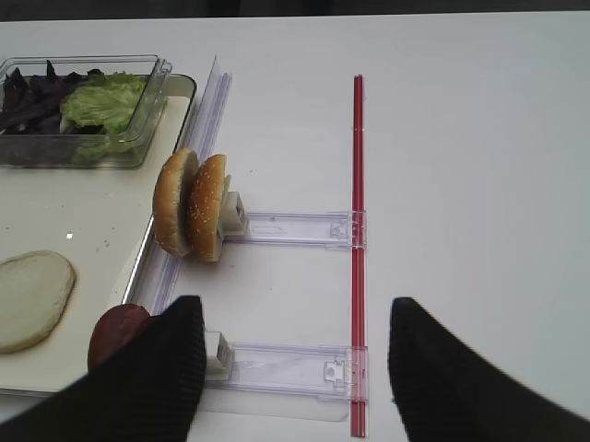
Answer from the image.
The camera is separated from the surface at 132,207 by 44.3 cm.
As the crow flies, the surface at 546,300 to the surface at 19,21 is 77.8 cm.
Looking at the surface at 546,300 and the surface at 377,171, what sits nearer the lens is the surface at 546,300.
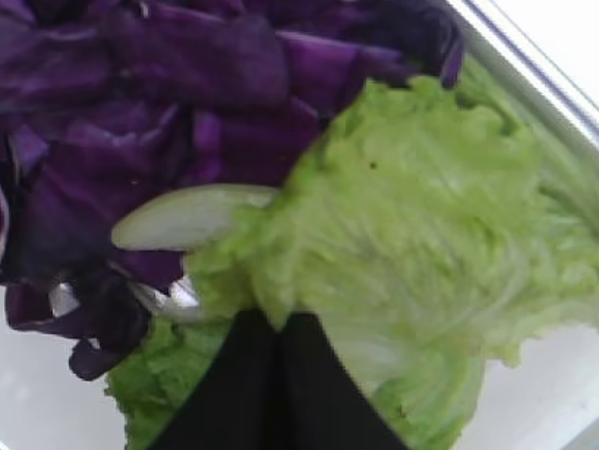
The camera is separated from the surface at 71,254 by 17.2 cm.
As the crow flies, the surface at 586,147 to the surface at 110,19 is 10.2 cm.
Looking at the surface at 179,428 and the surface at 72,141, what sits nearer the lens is the surface at 179,428.
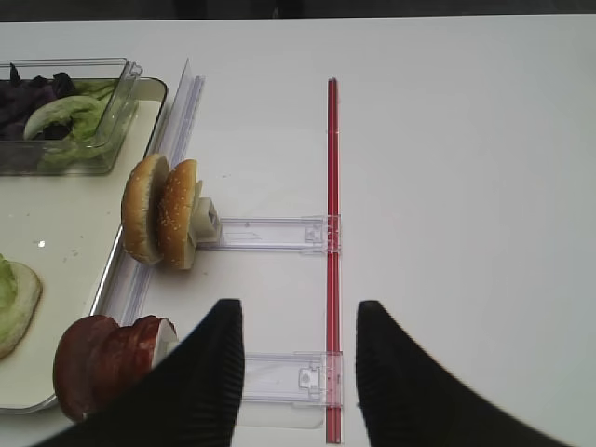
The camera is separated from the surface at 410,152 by 47.2 cm.
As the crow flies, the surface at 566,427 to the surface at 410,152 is 27.2 cm.
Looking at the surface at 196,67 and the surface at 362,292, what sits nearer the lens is the surface at 362,292.
